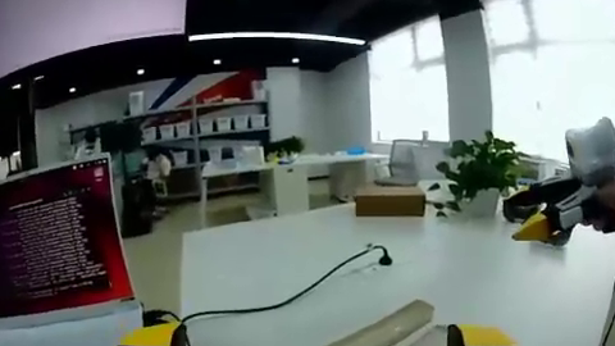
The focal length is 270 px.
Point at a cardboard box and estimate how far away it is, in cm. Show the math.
Pixel: (374, 200)
Edge pixels: (355, 201), (424, 201)
Apparent span = 424 − 355 = 69 px
Actual span ≈ 29.5 cm
Distance = focal length × actual span ÷ apparent span = 270 × 29.5 ÷ 69 = 115.4 cm
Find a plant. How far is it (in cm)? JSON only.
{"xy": [479, 165], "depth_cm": 100.9}
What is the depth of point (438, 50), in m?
2.85
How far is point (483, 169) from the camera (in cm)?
99.9
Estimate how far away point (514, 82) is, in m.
2.01
